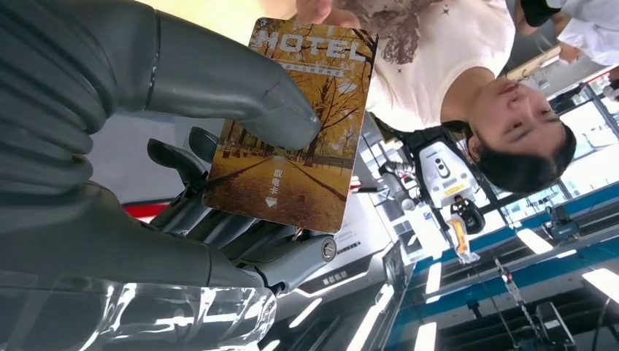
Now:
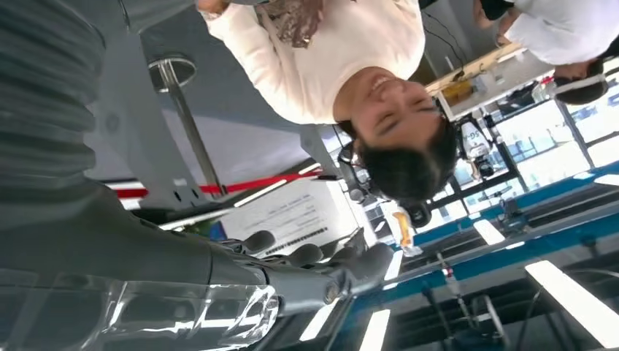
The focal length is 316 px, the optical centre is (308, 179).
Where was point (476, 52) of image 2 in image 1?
[516, 60]
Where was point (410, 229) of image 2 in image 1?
[465, 235]
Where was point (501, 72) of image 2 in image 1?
[544, 76]
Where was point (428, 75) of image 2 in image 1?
hidden
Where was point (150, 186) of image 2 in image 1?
hidden
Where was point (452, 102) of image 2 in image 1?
hidden
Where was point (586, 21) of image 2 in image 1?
out of view
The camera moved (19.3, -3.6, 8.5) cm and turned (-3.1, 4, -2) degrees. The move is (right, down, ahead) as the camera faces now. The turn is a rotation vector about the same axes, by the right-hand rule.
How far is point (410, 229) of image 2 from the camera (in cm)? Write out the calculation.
Same point in image 1: (465, 235)
Lens distortion: small
Without the rotation = (465, 235) rotated by (3.1, -4, 2) degrees = (436, 221)
Parallax in x = 436 - 410 = 26 px
Pixels from centre = 436 - 308 = 128 px
Depth = (focal length · move right - pixels from centre · move ahead) / parallax = (316 · 19.3 - 128 · 8.5) / 26 = (6098.8 - 1088) / 26 = 5010.8 / 26 = 192.7 cm
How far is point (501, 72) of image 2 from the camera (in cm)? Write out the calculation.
Same point in image 1: (544, 76)
Lens distortion: small
Without the rotation = (544, 76) rotated by (3.1, -4, 2) degrees = (519, 70)
Parallax in x = 519 - 501 = 18 px
Pixels from centre = 519 - 308 = 211 px
Depth = (focal length · move right - pixels from centre · move ahead) / parallax = (316 · 19.3 - 211 · 8.5) / 18 = (6098.8 - 1793.5) / 18 = 4305.3 / 18 = 239.2 cm
